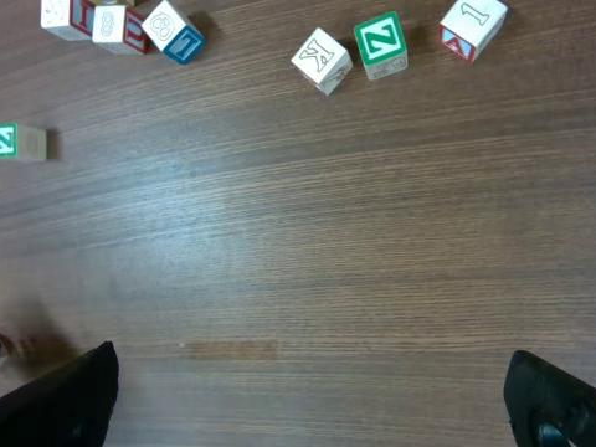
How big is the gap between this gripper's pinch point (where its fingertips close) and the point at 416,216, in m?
0.22

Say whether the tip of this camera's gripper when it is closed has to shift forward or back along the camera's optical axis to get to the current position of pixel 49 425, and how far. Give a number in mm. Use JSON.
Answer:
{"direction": "back", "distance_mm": 22}

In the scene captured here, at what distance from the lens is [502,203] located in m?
0.28

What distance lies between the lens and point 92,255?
0.37 metres

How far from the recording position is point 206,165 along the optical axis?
1.112ft

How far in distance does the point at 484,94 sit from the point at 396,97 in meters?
0.06

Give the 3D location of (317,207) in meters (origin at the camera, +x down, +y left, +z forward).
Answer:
(-0.012, -0.015, 0.312)

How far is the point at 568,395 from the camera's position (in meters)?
0.07

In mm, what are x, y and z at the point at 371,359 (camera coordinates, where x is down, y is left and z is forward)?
(102, -56, 302)

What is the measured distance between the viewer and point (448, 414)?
287 millimetres

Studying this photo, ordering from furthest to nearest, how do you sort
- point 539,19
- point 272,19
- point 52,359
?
point 52,359 → point 272,19 → point 539,19

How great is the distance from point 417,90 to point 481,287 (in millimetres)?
149

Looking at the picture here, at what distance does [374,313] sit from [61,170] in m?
0.31

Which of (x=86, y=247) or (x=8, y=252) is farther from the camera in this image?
(x=8, y=252)

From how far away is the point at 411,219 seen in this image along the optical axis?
292 millimetres

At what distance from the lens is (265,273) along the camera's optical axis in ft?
1.07

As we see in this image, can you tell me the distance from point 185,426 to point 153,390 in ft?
0.14

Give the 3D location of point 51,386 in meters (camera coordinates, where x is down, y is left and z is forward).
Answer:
(0.029, 0.044, 0.073)

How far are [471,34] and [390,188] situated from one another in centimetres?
11.3

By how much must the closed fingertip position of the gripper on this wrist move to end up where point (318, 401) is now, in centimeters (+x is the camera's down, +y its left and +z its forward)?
(10.5, -1.3, 21.9)

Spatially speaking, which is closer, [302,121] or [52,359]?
[302,121]

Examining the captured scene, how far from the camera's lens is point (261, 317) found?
32.7cm

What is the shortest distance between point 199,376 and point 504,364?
0.24 metres

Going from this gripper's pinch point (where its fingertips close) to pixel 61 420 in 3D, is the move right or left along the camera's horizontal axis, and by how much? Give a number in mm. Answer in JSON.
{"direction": "left", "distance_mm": 47}

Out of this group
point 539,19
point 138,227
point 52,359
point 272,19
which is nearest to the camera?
point 539,19

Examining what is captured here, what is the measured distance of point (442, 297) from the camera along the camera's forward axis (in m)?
0.29
